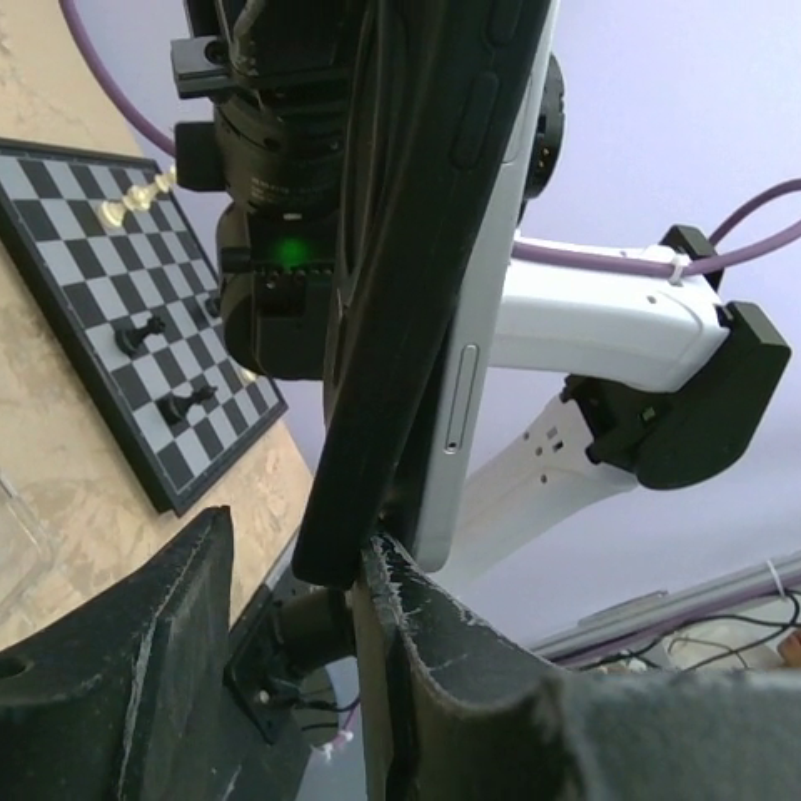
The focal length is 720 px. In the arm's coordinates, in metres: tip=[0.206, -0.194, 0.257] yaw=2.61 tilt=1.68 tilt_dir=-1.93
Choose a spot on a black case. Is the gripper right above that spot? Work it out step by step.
Black case: pixel (394, 301)
Going straight down, the gripper lands at: (289, 524)
Gap right in the picture ~ -0.040 m (measured in the arm's xy plane; from this camera angle, the point appears right of the landing spot)
Gap up in the picture ~ -0.012 m (measured in the arm's xy plane; from this camera angle, the point appears above the landing spot)
Picture right, in the arm's axes = (cos(yaw), sin(yaw)) = (cos(2.61), sin(2.61)) = (-0.862, 0.507)
Picture up, in the arm's axes = (-sin(yaw), cos(yaw)) = (-0.507, -0.862)
Move = gap right * picture right + gap up * picture up = -0.040 * (-0.862, 0.507) + (-0.012) * (-0.507, -0.862) = (0.041, -0.010) m
Goal = tip + move = (0.206, -0.194) + (0.041, -0.010) = (0.247, -0.204) m
Distance to move = sqrt(0.041**2 + (-0.010)**2) = 0.042 m
Lined up (within 0.02 m)? 0.042 >= 0.02, so no
